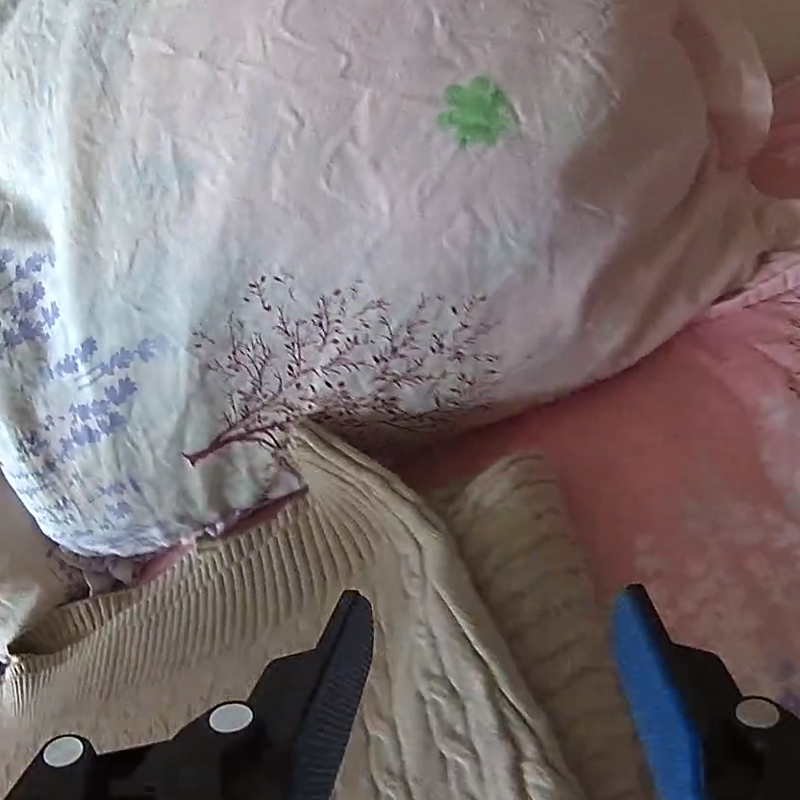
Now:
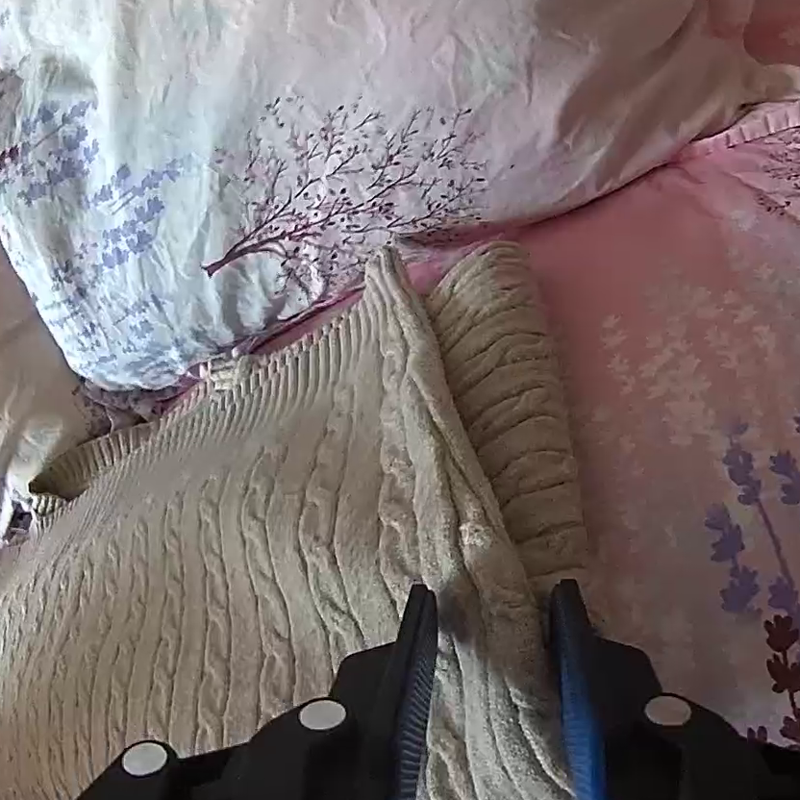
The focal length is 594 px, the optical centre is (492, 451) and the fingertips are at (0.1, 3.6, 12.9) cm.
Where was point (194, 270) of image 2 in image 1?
[175, 458]
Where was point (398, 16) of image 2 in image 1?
[404, 184]
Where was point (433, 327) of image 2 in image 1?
[457, 545]
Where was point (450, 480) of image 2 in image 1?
[506, 719]
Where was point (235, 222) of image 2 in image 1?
[219, 412]
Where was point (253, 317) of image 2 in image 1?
[241, 501]
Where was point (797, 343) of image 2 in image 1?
out of view
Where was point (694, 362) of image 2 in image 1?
[740, 596]
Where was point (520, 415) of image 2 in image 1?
[576, 671]
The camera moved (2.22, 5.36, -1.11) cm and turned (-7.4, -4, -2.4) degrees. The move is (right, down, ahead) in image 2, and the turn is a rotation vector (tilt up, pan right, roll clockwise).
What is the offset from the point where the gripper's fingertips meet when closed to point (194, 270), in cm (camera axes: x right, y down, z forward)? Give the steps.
Same point in image 1: (175, 458)
Lens distortion: too large to triangulate
Depth by eye ≈ 24.7 cm
Right of the camera ≈ -14.1 cm
Down from the camera ≈ -8.6 cm
Offset = (right, down, depth) - fingertips = (-14.1, -8.6, 24.7) - (0.1, 3.6, 12.9) = (-14.2, -12.2, 11.8) cm
If I closed now, would that point be between the fingertips? no
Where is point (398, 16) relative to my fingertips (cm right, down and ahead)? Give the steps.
Same point in image 1: (404, 184)
Lens distortion: too large to triangulate
Depth by eye ≈ 17.4 cm
Right of the camera ≈ -3.5 cm
Down from the camera ≈ -16.1 cm
Offset = (right, down, depth) - fingertips = (-3.5, -16.1, 17.4) - (0.1, 3.6, 12.9) = (-3.6, -19.7, 4.5) cm
If I closed now, would that point be between the fingertips? no
